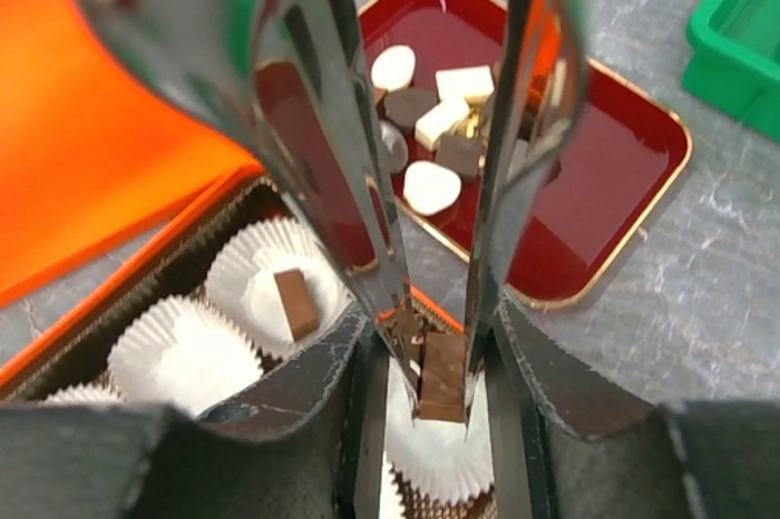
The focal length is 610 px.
Query: If you crop this photo from the bottom edge upward, is the dark brown chocolate cube at pixel column 442, row 373 the last of the two to be cut away, compared with the white paper cup?
Result: yes
Query: If the dark brown chocolate cube at pixel column 442, row 373 and the white paper cup swapped places, would the dark brown chocolate cube at pixel column 442, row 373 end up closer to the camera than it is now?
Result: no
Query: In a y-up frame laid over the photo, is the y component of the offset vector from the white paper cup toward the dark brown chocolate cube at pixel column 442, row 373 positive or negative?
Result: positive
